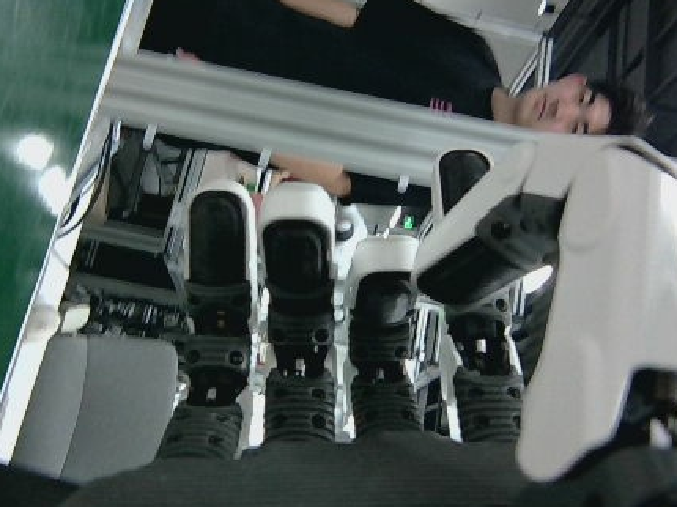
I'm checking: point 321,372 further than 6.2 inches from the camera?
Yes
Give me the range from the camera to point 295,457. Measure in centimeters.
Roughly 10.0 centimeters from the viewpoint.
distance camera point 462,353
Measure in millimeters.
173 millimeters, roughly.
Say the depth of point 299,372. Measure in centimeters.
I'd estimate 19.9 centimeters.
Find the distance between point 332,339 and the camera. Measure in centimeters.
It's about 20.9 centimeters away.
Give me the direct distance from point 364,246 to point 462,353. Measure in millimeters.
Approximately 39 millimeters.
